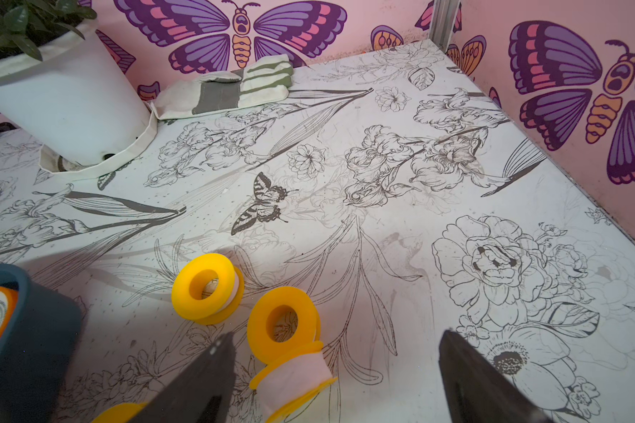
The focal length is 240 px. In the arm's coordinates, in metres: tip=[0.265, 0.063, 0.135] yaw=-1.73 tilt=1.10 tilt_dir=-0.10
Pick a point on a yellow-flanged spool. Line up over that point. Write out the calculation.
Yellow-flanged spool: at (294, 377)
Going straight down, the gripper lands at: (354, 374)
Gap right in the picture ~ -0.036 m
Gap up in the picture ~ -0.005 m
Picture right, in the arm's axes = (cos(yaw), sin(yaw)) = (cos(-1.73), sin(-1.73)) = (-0.159, -0.987)
Picture up, in the arm's axes = (-sin(yaw), cos(yaw)) = (0.987, -0.159)
Move = gap right * picture right + gap up * picture up = -0.036 * (-0.159, -0.987) + (-0.005) * (0.987, -0.159) = (0.001, 0.036) m
Goal = tip + move = (0.265, 0.063) + (0.001, 0.036) = (0.266, 0.099) m
Distance to move = sqrt(0.001**2 + 0.036**2) = 0.036 m
Lined up before the move (within 0.02 m)? 0.036 >= 0.02, so no
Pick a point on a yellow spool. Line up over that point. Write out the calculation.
Yellow spool: at (211, 267)
Going straight down, the gripper lands at: (354, 374)
Gap right in the picture ~ -0.134 m
Gap up in the picture ~ 0.080 m
Picture right, in the arm's axes = (cos(yaw), sin(yaw)) = (cos(-1.73), sin(-1.73)) = (-0.159, -0.987)
Picture up, in the arm's axes = (-sin(yaw), cos(yaw)) = (0.987, -0.159)
Move = gap right * picture right + gap up * picture up = -0.134 * (-0.159, -0.987) + 0.080 * (0.987, -0.159) = (0.100, 0.120) m
Goal = tip + move = (0.265, 0.063) + (0.100, 0.120) = (0.365, 0.183) m
Distance to move = sqrt(0.100**2 + 0.120**2) = 0.156 m
Lined up before the move (within 0.02 m)? 0.156 >= 0.02, so no
